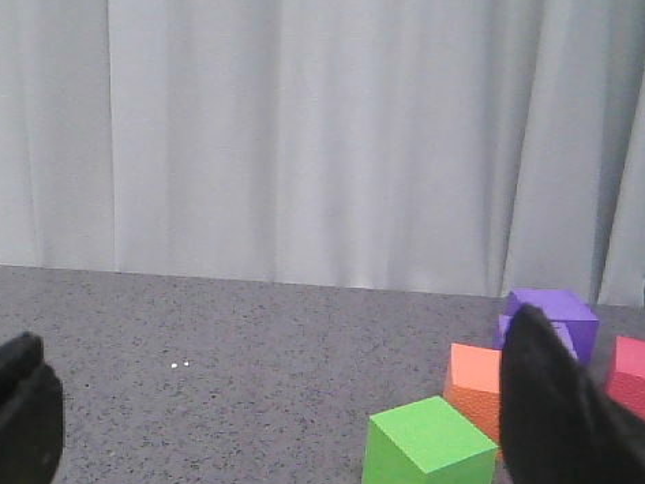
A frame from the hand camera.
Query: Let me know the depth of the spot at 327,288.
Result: 77.3 cm
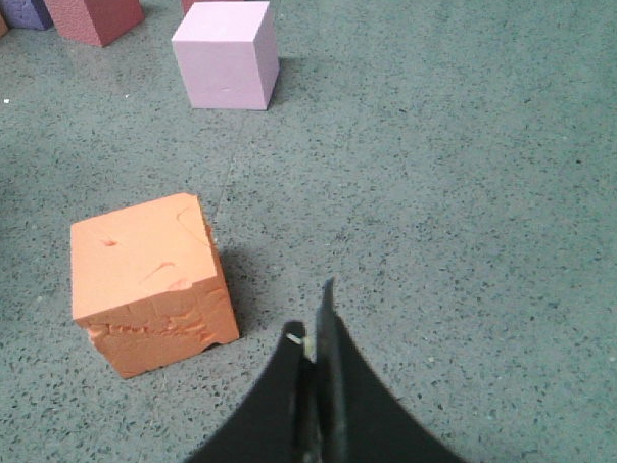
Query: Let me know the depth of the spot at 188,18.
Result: 38.4 cm
